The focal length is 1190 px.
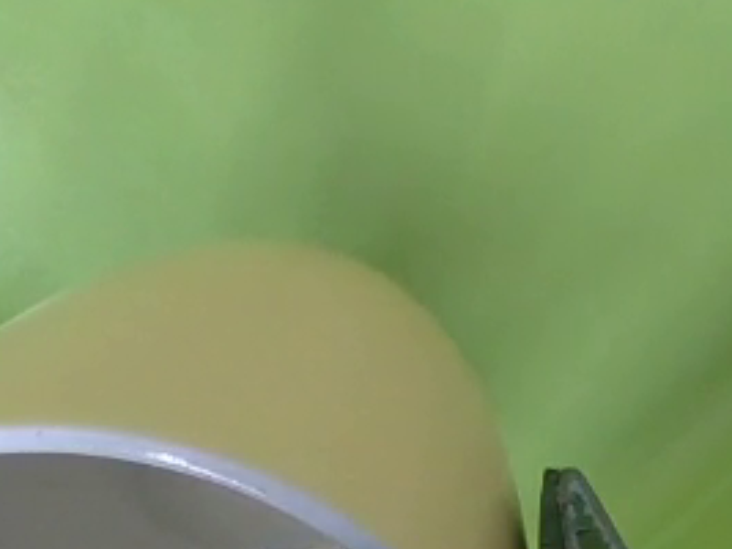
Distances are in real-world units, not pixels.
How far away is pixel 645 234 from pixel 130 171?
4.12 inches

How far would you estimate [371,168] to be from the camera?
24.2 cm

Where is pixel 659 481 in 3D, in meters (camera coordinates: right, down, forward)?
(0.060, 0.042, 0.235)

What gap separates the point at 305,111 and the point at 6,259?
0.225ft

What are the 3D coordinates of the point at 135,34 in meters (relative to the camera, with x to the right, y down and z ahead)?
(-0.044, -0.047, 0.245)

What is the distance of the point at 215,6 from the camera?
0.243m

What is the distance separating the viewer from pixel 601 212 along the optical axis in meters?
0.236

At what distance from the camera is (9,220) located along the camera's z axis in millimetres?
253

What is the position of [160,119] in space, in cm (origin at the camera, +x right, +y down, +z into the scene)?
(-4.0, -3.1, 24.7)

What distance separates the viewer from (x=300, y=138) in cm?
24.4

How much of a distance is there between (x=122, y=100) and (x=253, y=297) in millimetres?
125

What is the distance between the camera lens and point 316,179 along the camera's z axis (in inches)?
9.60

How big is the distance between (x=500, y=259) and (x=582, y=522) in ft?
0.418

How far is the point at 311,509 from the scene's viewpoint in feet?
0.305

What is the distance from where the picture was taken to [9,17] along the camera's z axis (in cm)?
24.8

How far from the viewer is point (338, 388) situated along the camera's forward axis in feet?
0.378
